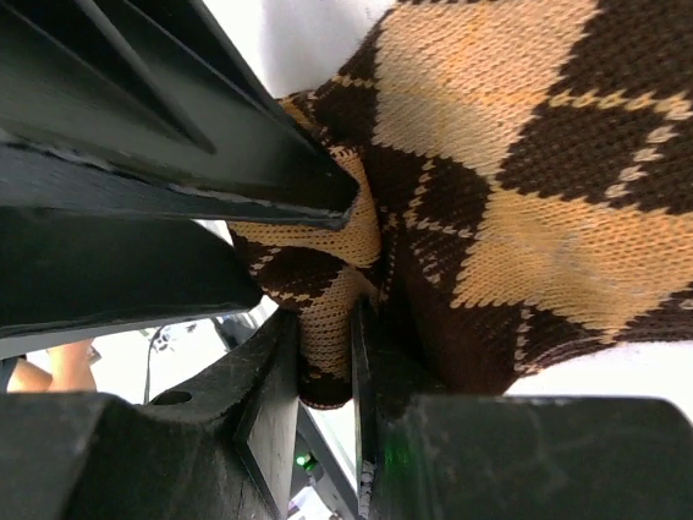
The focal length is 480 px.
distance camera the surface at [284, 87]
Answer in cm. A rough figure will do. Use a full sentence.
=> The camera sees the surface at [284, 87] at a depth of 14cm.
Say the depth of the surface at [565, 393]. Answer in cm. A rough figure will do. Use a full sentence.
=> In camera coordinates, the surface at [565, 393] has a depth of 12cm.
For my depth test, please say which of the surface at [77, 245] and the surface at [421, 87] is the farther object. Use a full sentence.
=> In this photo, of the surface at [77, 245] and the surface at [421, 87], the more distant one is the surface at [77, 245].
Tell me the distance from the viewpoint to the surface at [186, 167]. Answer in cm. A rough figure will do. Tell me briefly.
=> Measured from the camera, the surface at [186, 167] is 8cm away.
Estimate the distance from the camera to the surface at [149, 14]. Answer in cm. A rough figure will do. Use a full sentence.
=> From the viewpoint of this photo, the surface at [149, 14] is 9cm away.
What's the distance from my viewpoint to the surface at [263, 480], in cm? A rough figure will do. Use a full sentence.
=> The distance between the lens and the surface at [263, 480] is 8cm.
